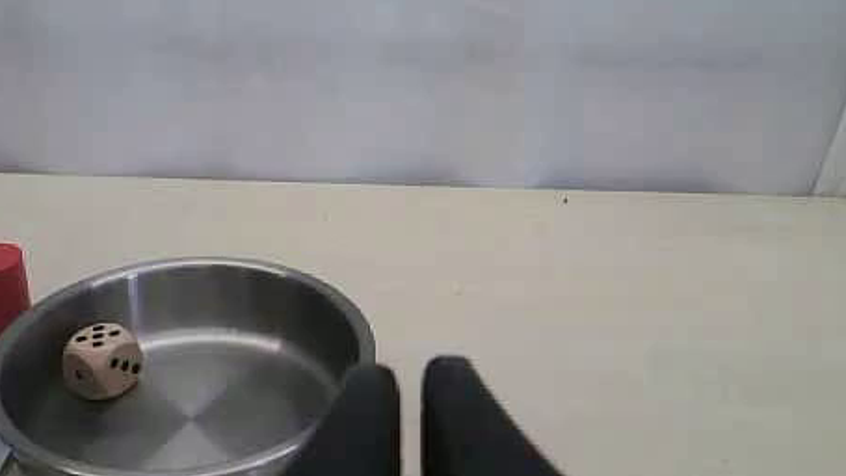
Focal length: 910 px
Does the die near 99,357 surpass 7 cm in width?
nope
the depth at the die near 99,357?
45.3 cm
